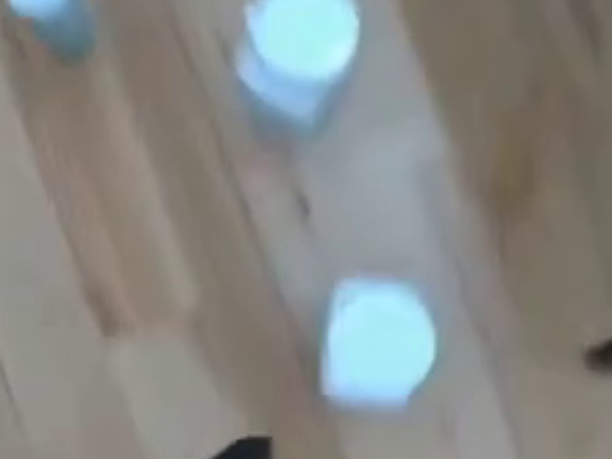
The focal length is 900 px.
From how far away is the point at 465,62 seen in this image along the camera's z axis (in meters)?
0.423

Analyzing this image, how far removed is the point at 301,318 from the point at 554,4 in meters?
0.190

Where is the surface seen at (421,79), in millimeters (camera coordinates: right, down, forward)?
(54, -68, 421)

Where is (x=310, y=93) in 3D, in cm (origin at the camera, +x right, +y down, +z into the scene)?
(0.3, -5.0, 34.1)

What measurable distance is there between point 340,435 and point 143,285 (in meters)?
0.110

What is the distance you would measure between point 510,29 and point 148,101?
169 mm

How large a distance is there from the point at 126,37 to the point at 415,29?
0.130 metres

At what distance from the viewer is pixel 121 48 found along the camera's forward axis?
1.371 feet

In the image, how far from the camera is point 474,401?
40.3cm

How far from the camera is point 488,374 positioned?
0.405 m

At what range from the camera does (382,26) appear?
0.424 metres

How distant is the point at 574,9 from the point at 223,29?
0.164 metres

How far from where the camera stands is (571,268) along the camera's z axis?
0.413m

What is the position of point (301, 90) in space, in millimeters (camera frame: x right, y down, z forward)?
(-1, -50, 339)

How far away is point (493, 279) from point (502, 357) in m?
0.036

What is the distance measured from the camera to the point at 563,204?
1.366ft

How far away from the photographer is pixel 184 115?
41.5 centimetres

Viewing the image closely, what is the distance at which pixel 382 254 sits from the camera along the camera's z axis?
0.410 metres
